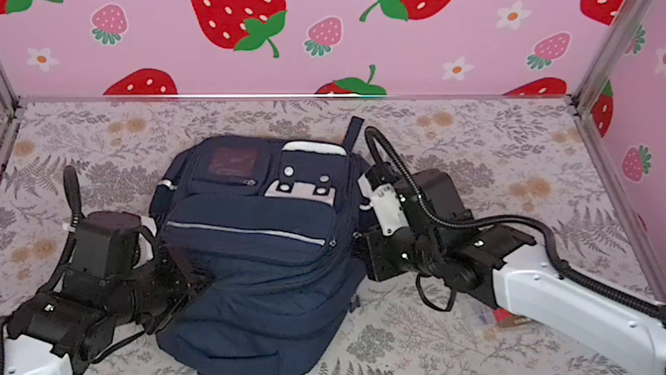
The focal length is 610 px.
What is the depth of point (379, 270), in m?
0.78
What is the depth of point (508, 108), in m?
1.24
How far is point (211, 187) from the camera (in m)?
1.00
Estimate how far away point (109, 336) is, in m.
0.61
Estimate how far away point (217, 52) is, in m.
1.18
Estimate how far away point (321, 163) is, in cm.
104.3
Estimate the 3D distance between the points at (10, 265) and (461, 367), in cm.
73.3
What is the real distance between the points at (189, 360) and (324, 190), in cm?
33.3
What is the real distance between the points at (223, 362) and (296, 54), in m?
0.62
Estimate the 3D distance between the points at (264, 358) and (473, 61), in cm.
74.5
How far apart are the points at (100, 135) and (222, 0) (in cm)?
35.6
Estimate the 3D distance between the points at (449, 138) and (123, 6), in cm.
67.2
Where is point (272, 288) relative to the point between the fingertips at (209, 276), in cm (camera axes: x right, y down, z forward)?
8.4, 1.5, -0.1
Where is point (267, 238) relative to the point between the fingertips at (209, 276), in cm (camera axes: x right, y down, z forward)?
7.8, -4.7, 2.8
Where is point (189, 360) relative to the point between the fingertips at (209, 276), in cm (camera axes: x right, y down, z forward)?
-2.9, 11.8, 1.8
